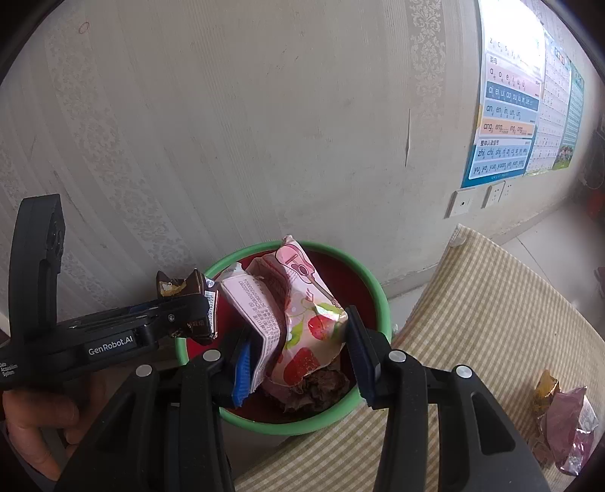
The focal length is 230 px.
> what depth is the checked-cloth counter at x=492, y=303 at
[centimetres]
22.9 cm
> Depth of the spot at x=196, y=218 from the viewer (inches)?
14.2 in
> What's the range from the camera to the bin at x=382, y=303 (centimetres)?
22.6 cm
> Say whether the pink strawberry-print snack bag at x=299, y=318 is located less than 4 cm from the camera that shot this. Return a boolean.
false
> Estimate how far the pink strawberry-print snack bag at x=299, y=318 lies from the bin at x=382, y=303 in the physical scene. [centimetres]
15.5 cm
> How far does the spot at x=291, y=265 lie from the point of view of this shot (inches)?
4.2 in
